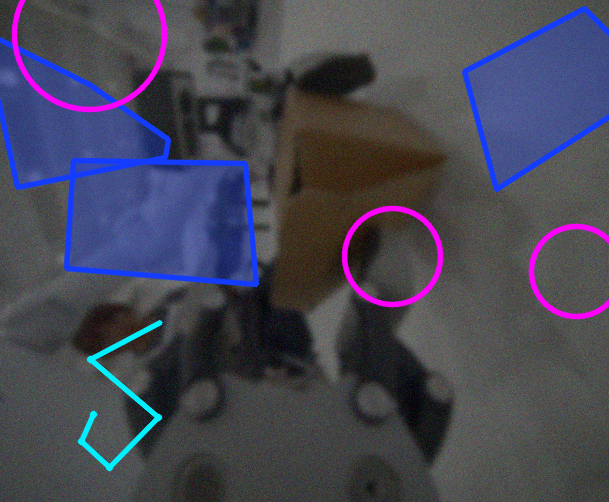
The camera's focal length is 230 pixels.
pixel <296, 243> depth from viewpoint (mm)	111
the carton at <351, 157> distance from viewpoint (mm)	109
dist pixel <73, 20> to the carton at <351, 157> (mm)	6076
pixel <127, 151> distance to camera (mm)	5547
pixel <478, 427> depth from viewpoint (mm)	112
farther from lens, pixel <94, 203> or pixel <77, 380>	pixel <94, 203>
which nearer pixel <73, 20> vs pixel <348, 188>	pixel <348, 188>
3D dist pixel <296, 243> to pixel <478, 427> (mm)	145
